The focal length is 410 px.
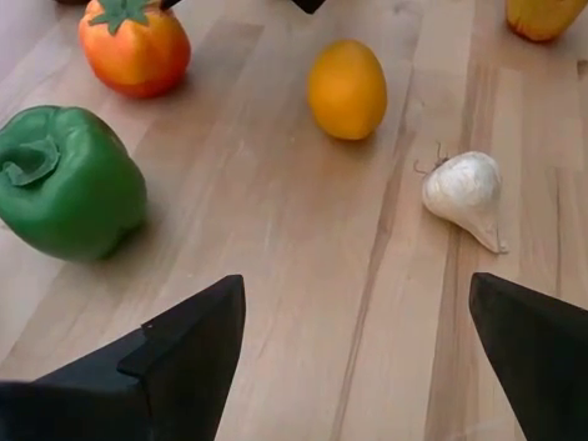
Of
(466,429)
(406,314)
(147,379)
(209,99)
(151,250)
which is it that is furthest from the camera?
(209,99)

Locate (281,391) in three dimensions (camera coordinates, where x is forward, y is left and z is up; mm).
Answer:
(219, 7, -93)

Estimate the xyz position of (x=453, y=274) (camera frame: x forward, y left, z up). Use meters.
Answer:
(0.249, -0.101, -0.034)

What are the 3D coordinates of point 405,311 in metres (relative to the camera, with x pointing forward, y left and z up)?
(0.238, -0.067, -0.055)

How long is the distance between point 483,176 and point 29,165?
0.247 metres

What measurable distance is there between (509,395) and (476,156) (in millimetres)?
189

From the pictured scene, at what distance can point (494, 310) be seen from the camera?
90 millimetres

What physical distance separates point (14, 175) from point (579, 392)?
0.786 feet

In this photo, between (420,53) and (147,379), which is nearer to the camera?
(147,379)

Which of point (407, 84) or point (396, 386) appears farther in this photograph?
point (407, 84)

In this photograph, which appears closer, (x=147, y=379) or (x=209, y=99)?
(x=147, y=379)

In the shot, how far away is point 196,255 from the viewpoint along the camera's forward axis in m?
0.263

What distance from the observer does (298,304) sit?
0.243 m

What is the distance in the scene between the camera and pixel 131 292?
25.2 cm

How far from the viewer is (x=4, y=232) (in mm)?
276

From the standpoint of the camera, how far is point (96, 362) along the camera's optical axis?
0.208 ft

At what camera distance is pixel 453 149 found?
0.980ft

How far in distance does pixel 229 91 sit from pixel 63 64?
0.150m

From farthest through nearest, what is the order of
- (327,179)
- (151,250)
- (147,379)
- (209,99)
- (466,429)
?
(209,99), (327,179), (151,250), (466,429), (147,379)

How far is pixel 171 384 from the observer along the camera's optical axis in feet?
0.229

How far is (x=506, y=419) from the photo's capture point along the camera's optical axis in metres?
0.207

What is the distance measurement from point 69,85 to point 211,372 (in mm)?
340

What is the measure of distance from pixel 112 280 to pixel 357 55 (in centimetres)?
21.8
